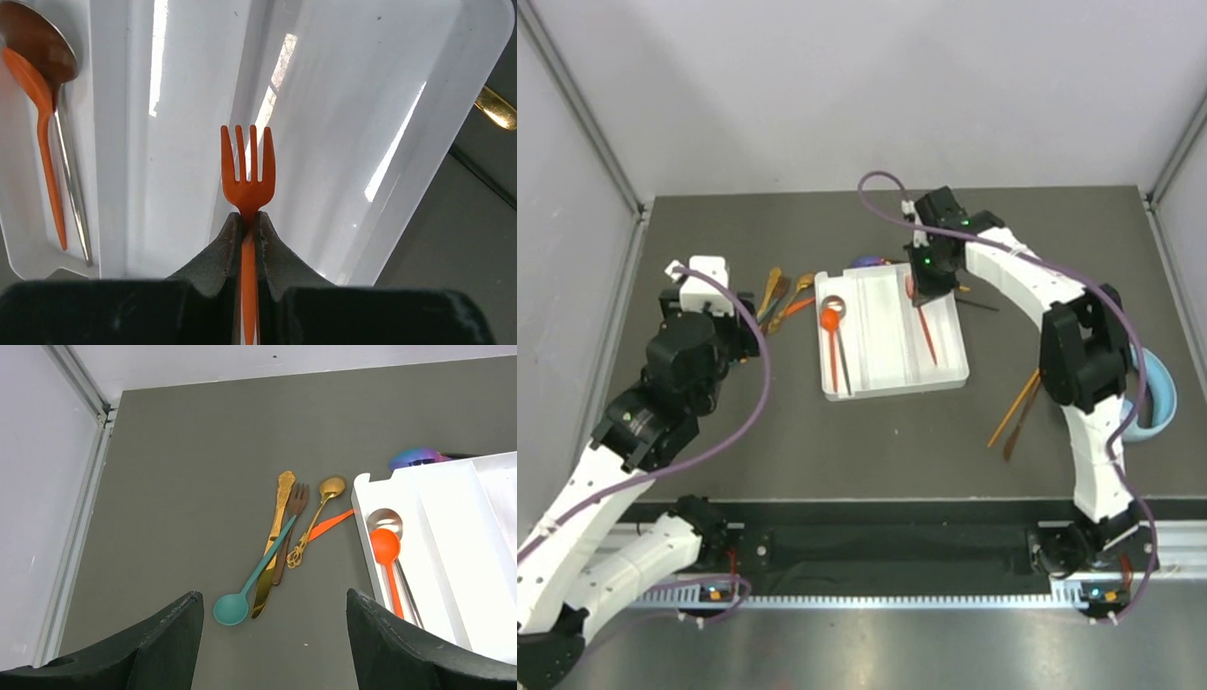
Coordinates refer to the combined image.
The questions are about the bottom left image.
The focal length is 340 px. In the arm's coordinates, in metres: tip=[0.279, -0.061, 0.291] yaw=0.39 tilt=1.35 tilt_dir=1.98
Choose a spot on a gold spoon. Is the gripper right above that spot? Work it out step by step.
Gold spoon: pixel (334, 487)
Spot straight below the gripper: (293, 679)
Gap right in the picture: about 0.065 m
Gap up in the picture: about 0.261 m
Picture right, in the arm's axes = (cos(yaw), sin(yaw)) = (cos(0.39), sin(0.39)) = (0.925, 0.380)
Picture up, in the arm's axes = (-sin(yaw), cos(yaw)) = (-0.380, 0.925)
Move = gap right * picture right + gap up * picture up = 0.065 * (0.925, 0.380) + 0.261 * (-0.380, 0.925) = (-0.039, 0.266) m
Target = tip + move = (0.279, -0.061) + (-0.039, 0.266) = (0.240, 0.205) m
Distance to move = sqrt((-0.039)^2 + 0.266^2) = 0.269 m
Lined up (within 0.02 m)? 0.269 >= 0.02, so no
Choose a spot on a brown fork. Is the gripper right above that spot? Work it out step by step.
Brown fork: pixel (290, 532)
Spot straight below the gripper: (293, 679)
Gap right in the picture: about 0.001 m
Gap up in the picture: about 0.191 m
Picture right, in the arm's axes = (cos(yaw), sin(yaw)) = (cos(0.39), sin(0.39)) = (0.925, 0.380)
Picture up, in the arm's axes = (-sin(yaw), cos(yaw)) = (-0.380, 0.925)
Move = gap right * picture right + gap up * picture up = 0.001 * (0.925, 0.380) + 0.191 * (-0.380, 0.925) = (-0.072, 0.177) m
Target = tip + move = (0.279, -0.061) + (-0.072, 0.177) = (0.207, 0.116) m
Distance to move = sqrt((-0.072)^2 + 0.177^2) = 0.191 m
Lined up (within 0.02 m)? 0.191 >= 0.02, so no
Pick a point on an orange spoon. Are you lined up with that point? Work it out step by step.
Orange spoon: pixel (388, 562)
Spot straight below the gripper: (293, 679)
Gap right in the picture: about 0.122 m
Gap up in the picture: about 0.135 m
Picture right, in the arm's axes = (cos(yaw), sin(yaw)) = (cos(0.39), sin(0.39)) = (0.925, 0.380)
Picture up, in the arm's axes = (-sin(yaw), cos(yaw)) = (-0.380, 0.925)
Move = gap right * picture right + gap up * picture up = 0.122 * (0.925, 0.380) + 0.135 * (-0.380, 0.925) = (0.062, 0.171) m
Target = tip + move = (0.279, -0.061) + (0.062, 0.171) = (0.341, 0.110) m
Distance to move = sqrt(0.062^2 + 0.171^2) = 0.182 m
Lined up (within 0.02 m)? 0.182 >= 0.02, so no
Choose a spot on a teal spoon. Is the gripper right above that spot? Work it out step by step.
Teal spoon: pixel (232, 608)
Spot straight below the gripper: (293, 679)
Gap right in the picture: about -0.073 m
Gap up in the picture: about 0.083 m
Picture right, in the arm's axes = (cos(yaw), sin(yaw)) = (cos(0.39), sin(0.39)) = (0.925, 0.380)
Picture up, in the arm's axes = (-sin(yaw), cos(yaw)) = (-0.380, 0.925)
Move = gap right * picture right + gap up * picture up = -0.073 * (0.925, 0.380) + 0.083 * (-0.380, 0.925) = (-0.099, 0.049) m
Target = tip + move = (0.279, -0.061) + (-0.099, 0.049) = (0.180, -0.012) m
Distance to move = sqrt((-0.099)^2 + 0.049^2) = 0.110 m
Lined up (within 0.02 m)? 0.110 >= 0.02, so no
